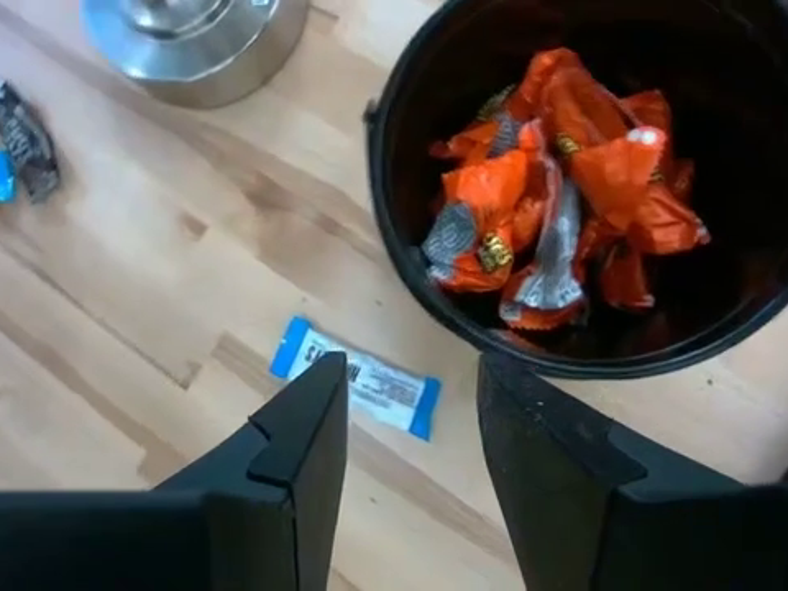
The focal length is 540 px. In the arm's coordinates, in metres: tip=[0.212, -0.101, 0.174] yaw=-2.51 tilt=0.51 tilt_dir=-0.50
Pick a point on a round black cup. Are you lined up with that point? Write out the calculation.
Round black cup: at (729, 54)
Going straight down, the gripper lands at: (473, 359)
Offset right in the picture ≈ 0.098 m
Offset up in the picture ≈ 0.110 m
Picture right, in the arm's axes = (cos(yaw), sin(yaw)) = (cos(-2.51), sin(-2.51)) = (-0.807, -0.590)
Picture up, in the arm's axes = (-sin(yaw), cos(yaw)) = (0.590, -0.807)
Move = offset right × picture right + offset up × picture up = 0.098 × (-0.807, -0.590) + 0.110 × (0.590, -0.807) = (-0.014, -0.147) m
Target = tip + move = (0.212, -0.101) + (-0.014, -0.147) = (0.198, -0.248) m
Length of the move = √((-0.014)² + (-0.147)²) = 0.148 m
Lined up (within 0.02 m)? 0.148 ≥ 0.02, so no
